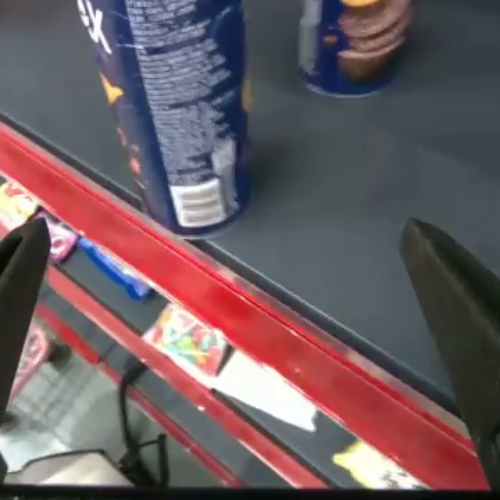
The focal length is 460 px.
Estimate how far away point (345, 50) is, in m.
0.287
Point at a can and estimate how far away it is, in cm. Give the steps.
Location: (353, 29)
Endpoints: (299, 47), (400, 47)
Size in the image = 400 - 299 = 101 px
True size ≈ 6.3 cm
Distance from the camera = focal length × true size / size in the image = 460 × 6.3 / 101 = 28.7 cm
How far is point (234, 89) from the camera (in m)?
0.192
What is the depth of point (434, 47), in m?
0.330
